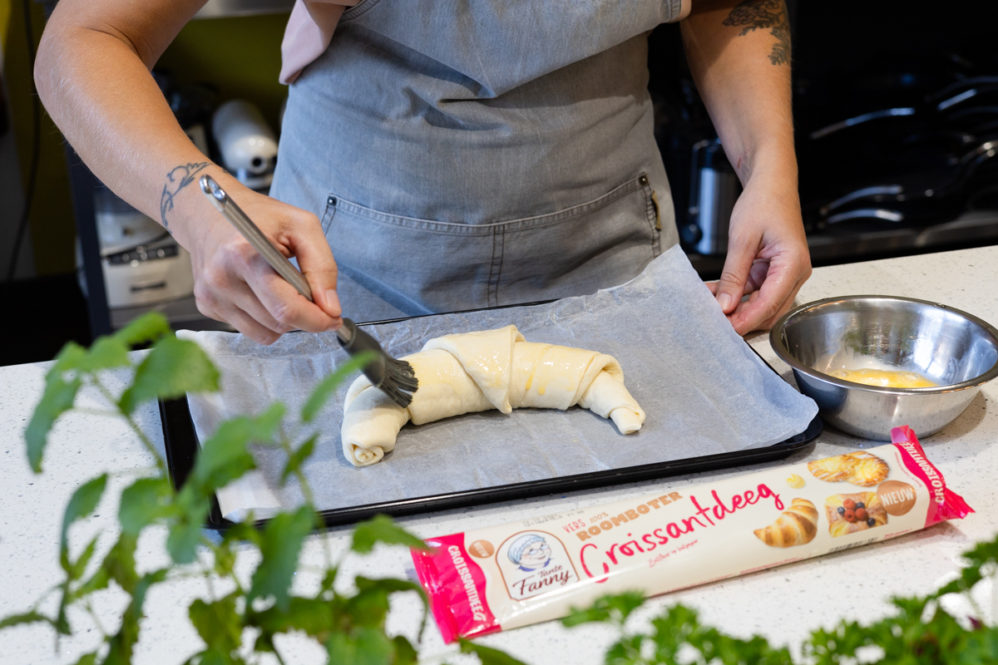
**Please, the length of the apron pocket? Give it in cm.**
My estimate is 26.8 centimeters.

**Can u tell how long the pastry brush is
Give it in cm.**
Probably 20.1 centimeters.

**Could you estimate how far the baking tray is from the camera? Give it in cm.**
It's 83.0 centimeters away.

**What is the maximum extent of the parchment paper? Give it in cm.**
Around 43.5 centimeters long.

